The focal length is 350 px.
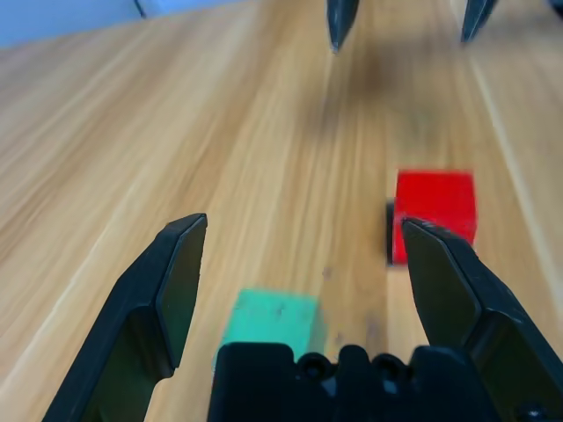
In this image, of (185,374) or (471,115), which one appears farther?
(471,115)

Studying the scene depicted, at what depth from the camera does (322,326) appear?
0.198 metres

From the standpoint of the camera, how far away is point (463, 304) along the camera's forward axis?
0.083 m

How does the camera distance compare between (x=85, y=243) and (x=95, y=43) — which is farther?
(x=95, y=43)

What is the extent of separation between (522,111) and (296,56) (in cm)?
27.2

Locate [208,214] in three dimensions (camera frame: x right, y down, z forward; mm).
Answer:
(-60, 1, 288)

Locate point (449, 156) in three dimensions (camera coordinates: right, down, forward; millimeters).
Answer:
(132, -44, 271)

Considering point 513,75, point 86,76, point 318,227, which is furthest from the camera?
point 86,76

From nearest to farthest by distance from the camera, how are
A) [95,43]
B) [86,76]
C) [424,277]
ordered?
1. [424,277]
2. [86,76]
3. [95,43]

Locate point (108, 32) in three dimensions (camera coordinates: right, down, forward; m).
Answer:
(-0.385, -0.404, 0.775)

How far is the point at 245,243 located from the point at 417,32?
1.174ft

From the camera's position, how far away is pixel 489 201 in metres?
0.234

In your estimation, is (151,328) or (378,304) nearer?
(151,328)

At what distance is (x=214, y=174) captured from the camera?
0.318m

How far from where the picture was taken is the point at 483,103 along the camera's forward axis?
0.308 m

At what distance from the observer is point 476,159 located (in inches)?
10.35

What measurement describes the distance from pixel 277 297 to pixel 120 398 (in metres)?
0.106

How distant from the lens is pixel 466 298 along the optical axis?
0.082 meters

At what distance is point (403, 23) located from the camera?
17.80 inches

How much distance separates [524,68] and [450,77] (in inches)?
2.58

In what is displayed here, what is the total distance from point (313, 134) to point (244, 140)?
6.9cm

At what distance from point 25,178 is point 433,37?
50.2 cm

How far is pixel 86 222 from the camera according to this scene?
31.3 cm
